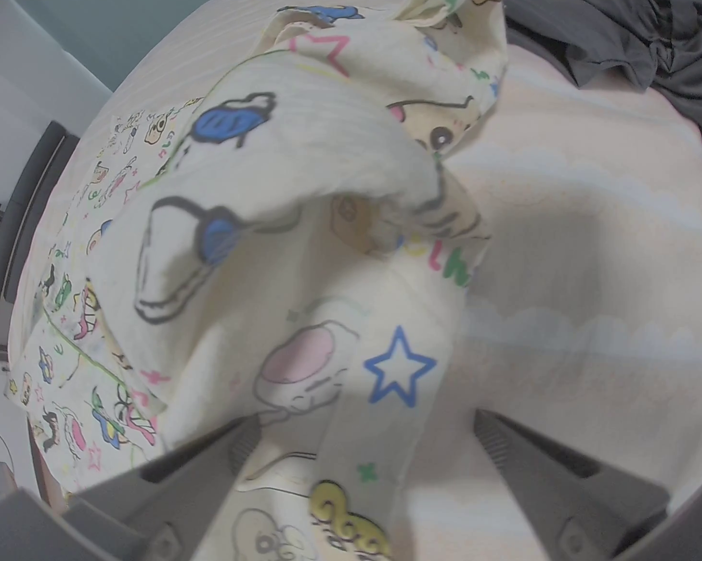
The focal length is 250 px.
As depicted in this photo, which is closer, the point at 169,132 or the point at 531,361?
the point at 531,361

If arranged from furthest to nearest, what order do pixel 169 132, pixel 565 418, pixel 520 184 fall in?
pixel 169 132, pixel 520 184, pixel 565 418

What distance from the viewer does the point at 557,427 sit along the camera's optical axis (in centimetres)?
6.7

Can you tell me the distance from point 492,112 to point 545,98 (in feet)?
0.137

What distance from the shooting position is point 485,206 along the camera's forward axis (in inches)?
3.77

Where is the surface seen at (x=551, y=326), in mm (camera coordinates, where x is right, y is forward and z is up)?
(77, 77, -17)

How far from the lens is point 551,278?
82 mm

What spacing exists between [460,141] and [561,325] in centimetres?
9.4

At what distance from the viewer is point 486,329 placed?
0.086 metres

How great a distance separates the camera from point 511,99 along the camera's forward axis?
10.6 cm

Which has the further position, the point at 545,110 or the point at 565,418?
the point at 545,110

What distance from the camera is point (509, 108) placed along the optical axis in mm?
105

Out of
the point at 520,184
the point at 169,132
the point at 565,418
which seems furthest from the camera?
the point at 169,132

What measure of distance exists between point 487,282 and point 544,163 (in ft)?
0.227

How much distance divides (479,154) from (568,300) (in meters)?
0.076

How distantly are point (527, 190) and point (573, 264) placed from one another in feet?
0.125

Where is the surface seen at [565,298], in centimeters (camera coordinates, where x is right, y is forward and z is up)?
(8.5, 7.8, -0.6)

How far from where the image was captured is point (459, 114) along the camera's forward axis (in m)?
0.106

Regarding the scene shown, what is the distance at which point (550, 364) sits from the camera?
74mm

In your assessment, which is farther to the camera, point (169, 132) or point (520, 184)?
point (169, 132)

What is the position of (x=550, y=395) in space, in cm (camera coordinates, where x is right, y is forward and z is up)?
(7.5, 7.1, -4.2)

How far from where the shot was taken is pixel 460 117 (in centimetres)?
10.6
